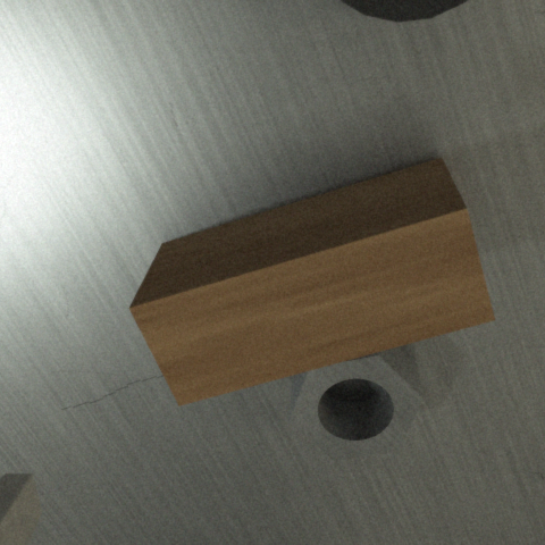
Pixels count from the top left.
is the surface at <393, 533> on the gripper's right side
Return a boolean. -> True
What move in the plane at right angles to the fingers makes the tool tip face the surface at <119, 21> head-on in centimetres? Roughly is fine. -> Left: 6 cm / up: 6 cm
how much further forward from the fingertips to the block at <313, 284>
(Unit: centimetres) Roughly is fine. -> 8 cm
